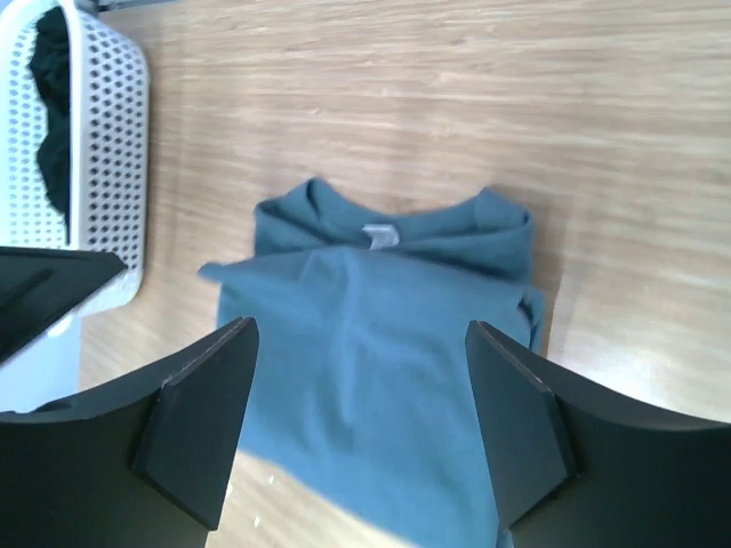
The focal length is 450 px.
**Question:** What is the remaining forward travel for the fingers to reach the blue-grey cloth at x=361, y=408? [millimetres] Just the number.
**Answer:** 44

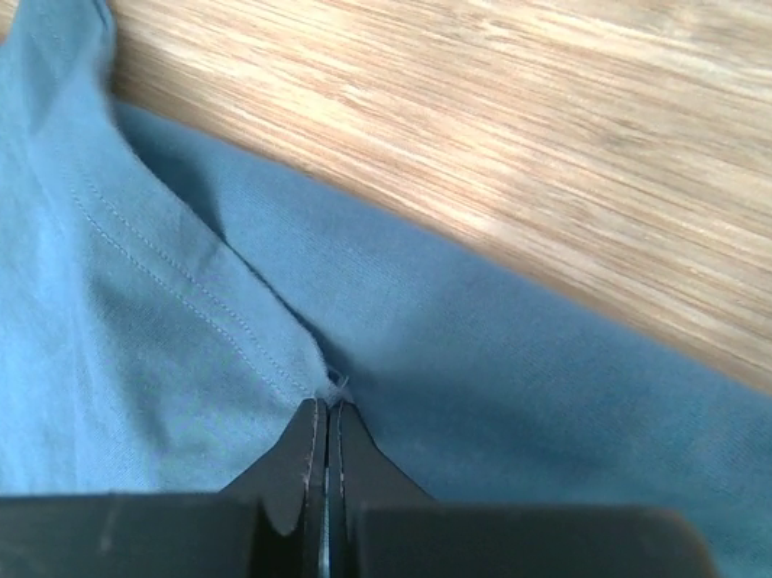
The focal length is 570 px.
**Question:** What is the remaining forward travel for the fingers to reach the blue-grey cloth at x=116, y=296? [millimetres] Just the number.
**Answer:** 41

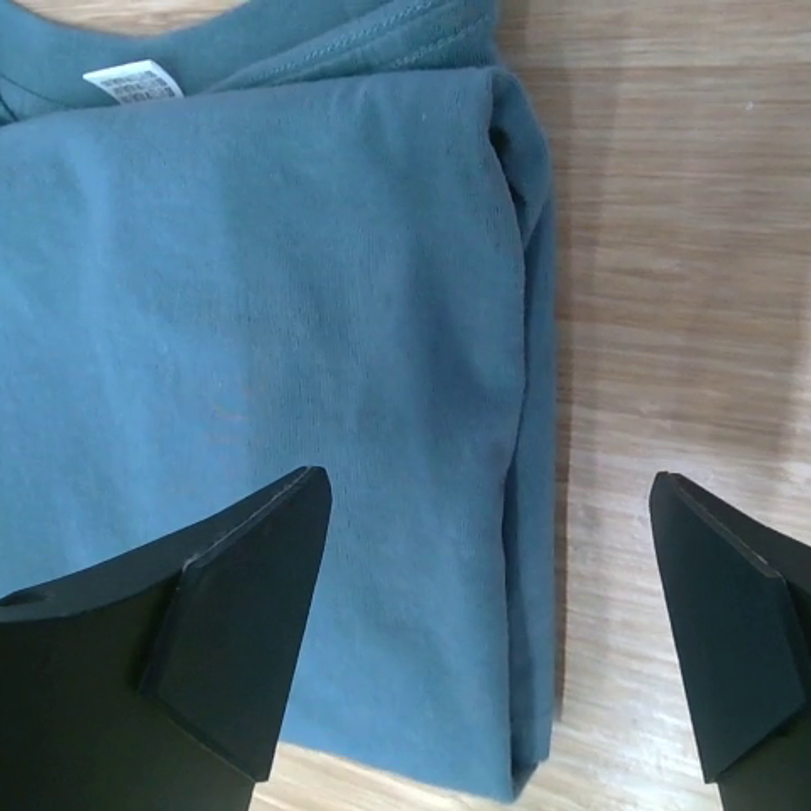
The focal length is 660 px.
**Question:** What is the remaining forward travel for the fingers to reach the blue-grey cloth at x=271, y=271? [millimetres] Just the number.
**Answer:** 50

